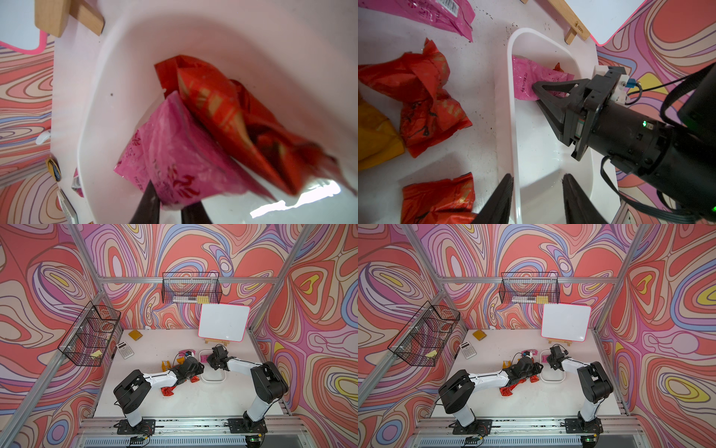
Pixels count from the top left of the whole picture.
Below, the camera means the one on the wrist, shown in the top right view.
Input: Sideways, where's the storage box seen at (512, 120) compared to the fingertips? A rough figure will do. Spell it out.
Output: Left by twenty-seven millimetres
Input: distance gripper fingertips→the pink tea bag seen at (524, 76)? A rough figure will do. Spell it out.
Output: One hundred thirty-three millimetres
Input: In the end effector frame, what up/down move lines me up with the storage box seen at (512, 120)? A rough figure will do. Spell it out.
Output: Up by nineteen millimetres
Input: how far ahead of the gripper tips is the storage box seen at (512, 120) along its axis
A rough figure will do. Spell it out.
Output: Fifty-one millimetres
